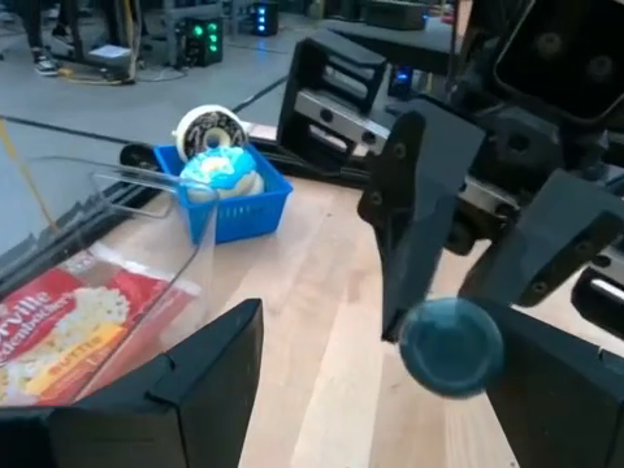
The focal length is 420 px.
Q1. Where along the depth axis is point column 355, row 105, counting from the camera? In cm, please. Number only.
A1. 18

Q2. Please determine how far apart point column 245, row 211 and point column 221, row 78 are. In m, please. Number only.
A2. 3.97

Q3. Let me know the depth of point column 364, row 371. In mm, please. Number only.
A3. 313

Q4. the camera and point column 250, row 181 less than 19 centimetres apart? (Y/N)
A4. N

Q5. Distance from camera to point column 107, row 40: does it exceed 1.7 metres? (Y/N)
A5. Y

